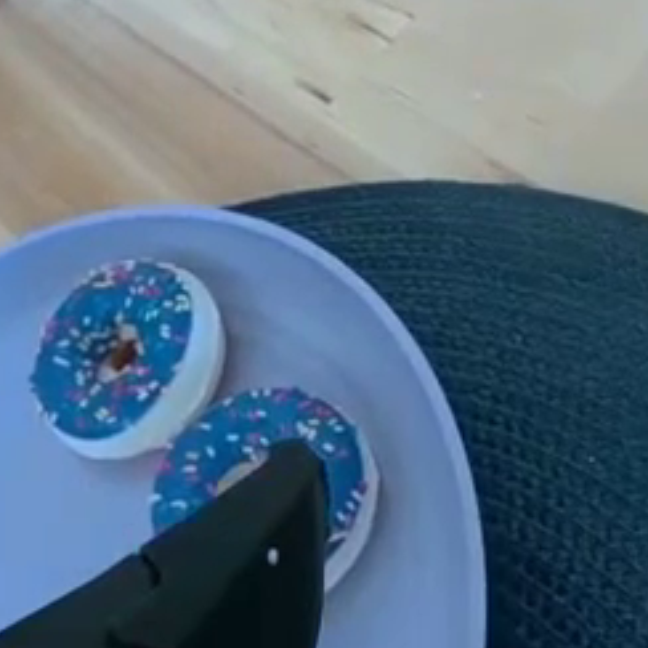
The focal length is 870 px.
**In standard image coordinates, is the x value of the donut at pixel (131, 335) less than half the image width?
A: no B: yes**
B

**Which side of centre would the donut appear on in a copy of this photo wrongly mirrored left-to-right once, right or left?
A: left B: right**
B

